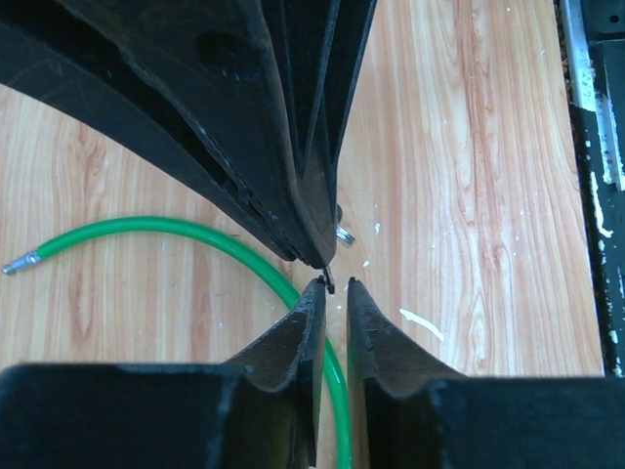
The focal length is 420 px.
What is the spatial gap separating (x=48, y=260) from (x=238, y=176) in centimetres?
31.7

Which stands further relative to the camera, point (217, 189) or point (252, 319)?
point (252, 319)

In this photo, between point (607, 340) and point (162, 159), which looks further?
point (607, 340)

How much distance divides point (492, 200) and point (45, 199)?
1.127 feet

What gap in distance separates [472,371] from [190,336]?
0.194 metres

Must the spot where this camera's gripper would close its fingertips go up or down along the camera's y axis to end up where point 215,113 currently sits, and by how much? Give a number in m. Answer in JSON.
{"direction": "up", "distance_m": 0.038}

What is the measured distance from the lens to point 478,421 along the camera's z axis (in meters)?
0.031

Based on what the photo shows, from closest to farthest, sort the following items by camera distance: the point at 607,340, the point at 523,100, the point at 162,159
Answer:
the point at 162,159
the point at 607,340
the point at 523,100

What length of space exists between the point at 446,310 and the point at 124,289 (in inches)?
9.19

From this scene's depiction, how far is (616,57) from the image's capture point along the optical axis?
0.283 m

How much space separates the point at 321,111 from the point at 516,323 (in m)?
0.223

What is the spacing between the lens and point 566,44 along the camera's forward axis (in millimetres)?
296

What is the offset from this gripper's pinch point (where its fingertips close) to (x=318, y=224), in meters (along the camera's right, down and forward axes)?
(-0.007, -0.021, -0.040)

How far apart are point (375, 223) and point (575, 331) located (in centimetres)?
14.7

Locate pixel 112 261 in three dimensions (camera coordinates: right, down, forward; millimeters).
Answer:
(-150, 20, 328)

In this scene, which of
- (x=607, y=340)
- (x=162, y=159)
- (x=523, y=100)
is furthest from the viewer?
(x=523, y=100)

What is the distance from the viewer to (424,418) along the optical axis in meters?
0.041

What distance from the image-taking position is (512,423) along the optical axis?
31mm

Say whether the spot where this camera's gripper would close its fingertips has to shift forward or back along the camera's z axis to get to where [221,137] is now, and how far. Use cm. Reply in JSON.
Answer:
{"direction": "back", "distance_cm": 7.4}

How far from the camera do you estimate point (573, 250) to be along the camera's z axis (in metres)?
0.266

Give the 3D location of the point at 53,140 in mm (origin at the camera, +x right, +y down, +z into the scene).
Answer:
(-212, -77, 360)

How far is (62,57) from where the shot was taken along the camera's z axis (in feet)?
0.191

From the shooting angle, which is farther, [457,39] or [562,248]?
[457,39]

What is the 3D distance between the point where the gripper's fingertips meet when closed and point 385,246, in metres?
0.148

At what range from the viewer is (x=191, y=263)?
1.035ft

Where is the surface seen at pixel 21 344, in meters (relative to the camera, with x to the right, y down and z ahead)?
(-0.218, 0.083, 0.330)

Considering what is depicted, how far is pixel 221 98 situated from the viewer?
65 millimetres
